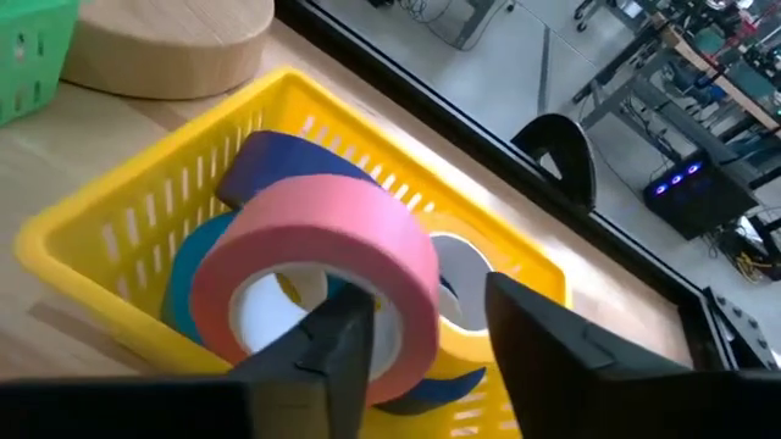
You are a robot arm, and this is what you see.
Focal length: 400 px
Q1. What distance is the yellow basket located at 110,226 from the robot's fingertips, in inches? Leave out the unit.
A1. 3

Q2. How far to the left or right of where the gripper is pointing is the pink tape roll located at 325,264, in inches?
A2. 1 to the left

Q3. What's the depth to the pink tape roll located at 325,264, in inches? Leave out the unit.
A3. 4

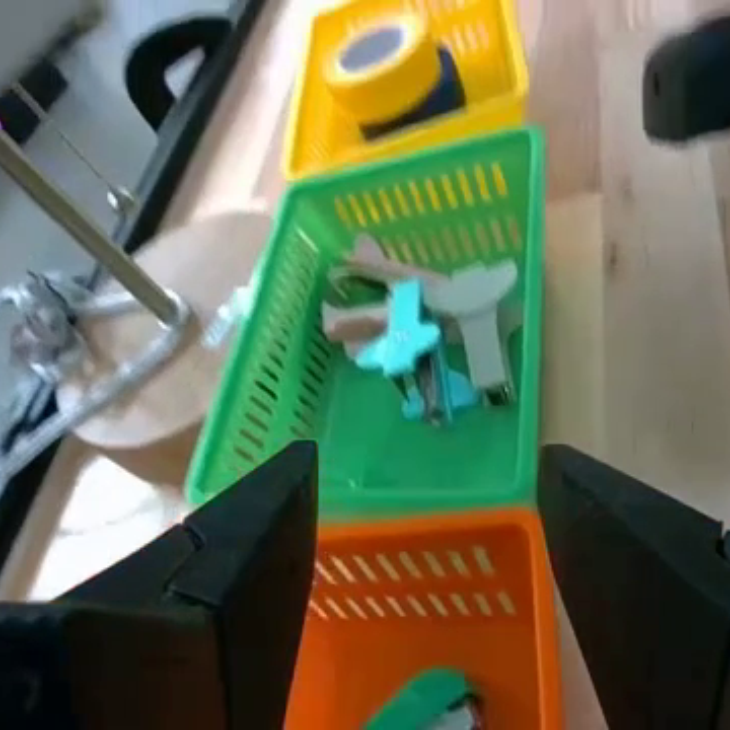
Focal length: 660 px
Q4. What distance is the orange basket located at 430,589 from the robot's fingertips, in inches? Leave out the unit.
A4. 4

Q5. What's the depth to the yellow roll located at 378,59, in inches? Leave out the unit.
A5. 13

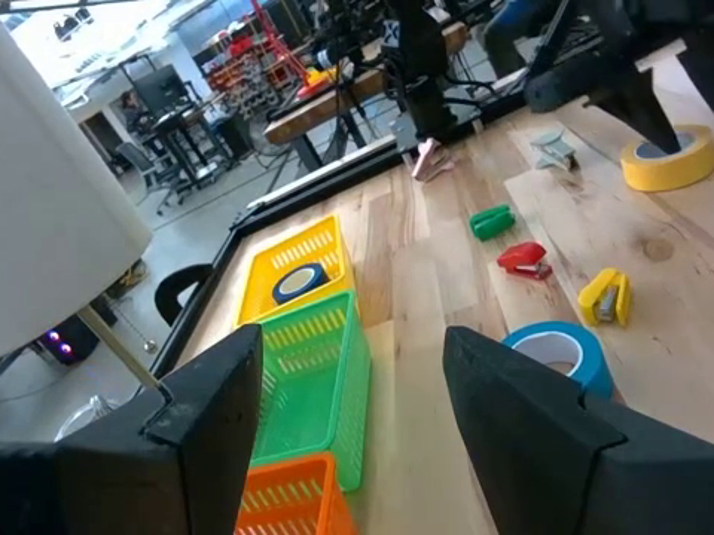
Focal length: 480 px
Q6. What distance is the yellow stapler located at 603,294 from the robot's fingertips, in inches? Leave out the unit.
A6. 10

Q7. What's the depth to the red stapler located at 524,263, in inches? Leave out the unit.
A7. 15

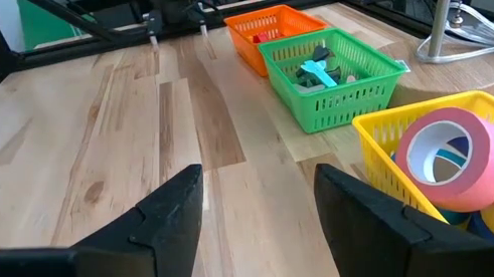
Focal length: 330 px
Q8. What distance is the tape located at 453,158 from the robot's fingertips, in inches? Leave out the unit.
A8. 8

